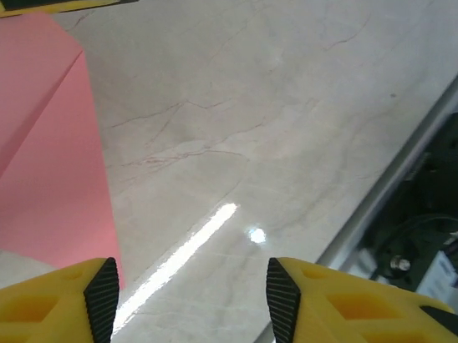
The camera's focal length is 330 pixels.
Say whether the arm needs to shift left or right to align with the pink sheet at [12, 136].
Left.
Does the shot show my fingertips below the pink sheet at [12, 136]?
Yes.
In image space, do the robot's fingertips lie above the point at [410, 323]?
Yes.
